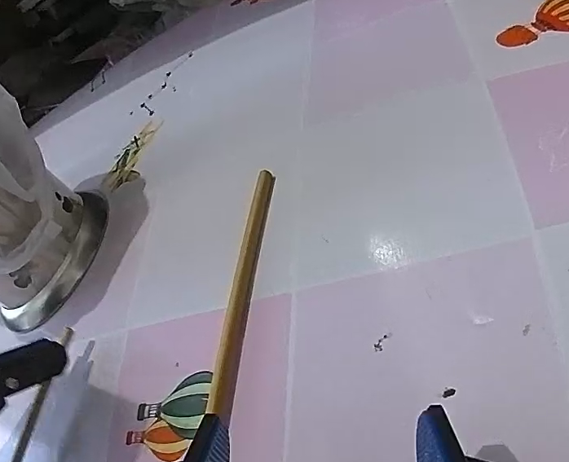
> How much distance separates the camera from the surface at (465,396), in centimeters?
~14.7 cm
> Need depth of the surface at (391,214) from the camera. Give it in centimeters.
~21.0 cm
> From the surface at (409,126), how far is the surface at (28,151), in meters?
~0.216 m
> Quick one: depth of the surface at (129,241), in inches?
~11.8 in
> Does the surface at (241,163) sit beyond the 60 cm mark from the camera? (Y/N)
N
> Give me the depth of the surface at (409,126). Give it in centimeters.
~23.7 cm
